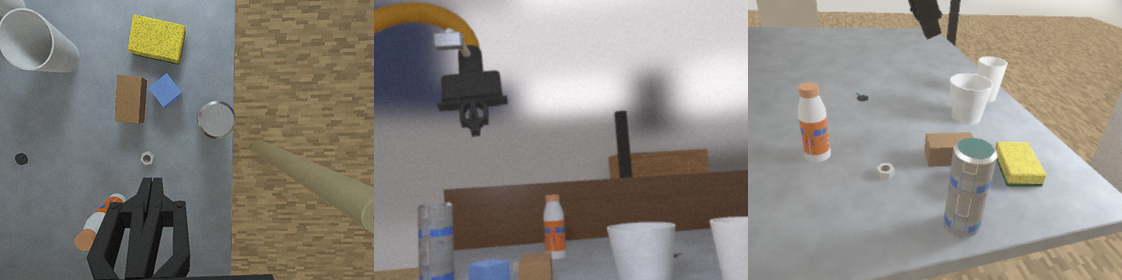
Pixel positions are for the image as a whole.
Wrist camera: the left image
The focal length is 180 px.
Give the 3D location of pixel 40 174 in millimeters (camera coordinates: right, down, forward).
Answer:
(-334, 79, 415)

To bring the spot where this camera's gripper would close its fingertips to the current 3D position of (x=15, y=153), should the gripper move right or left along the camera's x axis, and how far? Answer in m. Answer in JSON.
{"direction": "left", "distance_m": 0.359}

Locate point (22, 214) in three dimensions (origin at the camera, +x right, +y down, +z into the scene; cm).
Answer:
(-39.2, 17.8, 43.3)

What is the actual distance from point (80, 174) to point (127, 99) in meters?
0.213

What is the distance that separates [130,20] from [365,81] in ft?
4.339

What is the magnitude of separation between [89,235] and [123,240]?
16.8 cm

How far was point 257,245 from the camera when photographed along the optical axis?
1.221m

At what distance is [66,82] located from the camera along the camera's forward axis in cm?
38.1

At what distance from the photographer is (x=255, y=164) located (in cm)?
113.5

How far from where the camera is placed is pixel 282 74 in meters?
1.047

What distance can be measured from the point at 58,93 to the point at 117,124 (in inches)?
5.44

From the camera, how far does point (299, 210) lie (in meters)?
1.171

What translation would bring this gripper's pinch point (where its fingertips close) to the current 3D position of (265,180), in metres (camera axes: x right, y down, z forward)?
(0.526, 0.215, 1.004)

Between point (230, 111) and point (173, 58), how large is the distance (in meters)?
0.169

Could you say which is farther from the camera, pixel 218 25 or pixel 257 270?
pixel 257 270

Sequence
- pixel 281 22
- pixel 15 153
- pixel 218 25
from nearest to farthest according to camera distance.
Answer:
pixel 218 25 → pixel 15 153 → pixel 281 22

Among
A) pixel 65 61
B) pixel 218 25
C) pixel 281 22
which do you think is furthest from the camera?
pixel 281 22

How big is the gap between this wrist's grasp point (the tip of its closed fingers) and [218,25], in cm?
34.5

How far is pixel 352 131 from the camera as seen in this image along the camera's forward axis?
1083 millimetres

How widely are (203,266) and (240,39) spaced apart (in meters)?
1.084

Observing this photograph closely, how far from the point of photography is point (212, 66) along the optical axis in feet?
1.200

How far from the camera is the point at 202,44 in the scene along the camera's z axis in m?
0.360

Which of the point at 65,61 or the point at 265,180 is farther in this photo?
the point at 265,180

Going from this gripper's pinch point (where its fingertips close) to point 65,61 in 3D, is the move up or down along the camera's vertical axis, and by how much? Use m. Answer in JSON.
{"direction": "up", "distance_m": 0.179}

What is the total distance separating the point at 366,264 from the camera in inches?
47.78

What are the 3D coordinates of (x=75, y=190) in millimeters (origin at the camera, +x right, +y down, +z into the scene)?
(-256, 115, 418)
